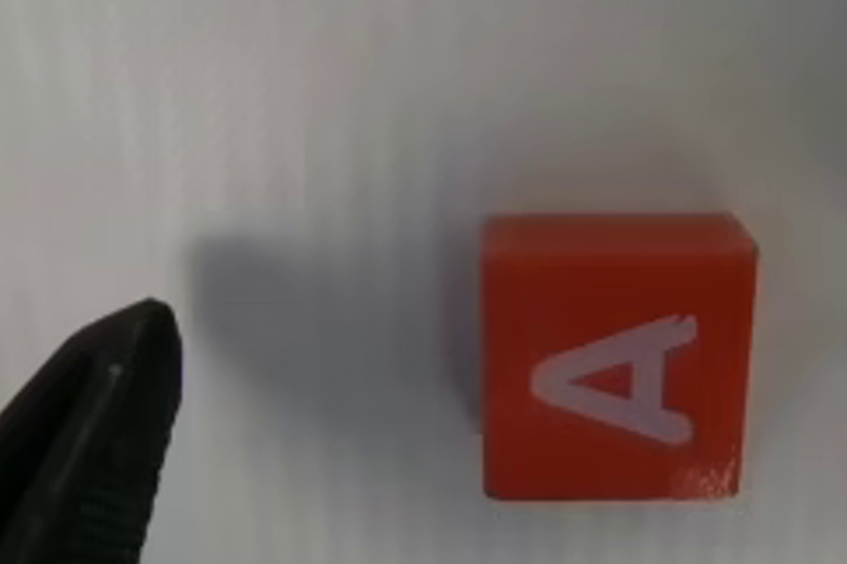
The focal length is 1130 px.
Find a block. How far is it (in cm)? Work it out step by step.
Pixel: (614, 362)
Endpoints: (617, 215), (617, 499)
Apparent size = 499 - 215 = 284 px
Actual size: about 3.2 cm
Depth = focal length * actual size / apparent size = 1130 * 3.2 / 284 = 12.7 cm
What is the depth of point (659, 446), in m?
0.12
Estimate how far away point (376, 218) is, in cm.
13.1
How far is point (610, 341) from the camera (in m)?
0.12
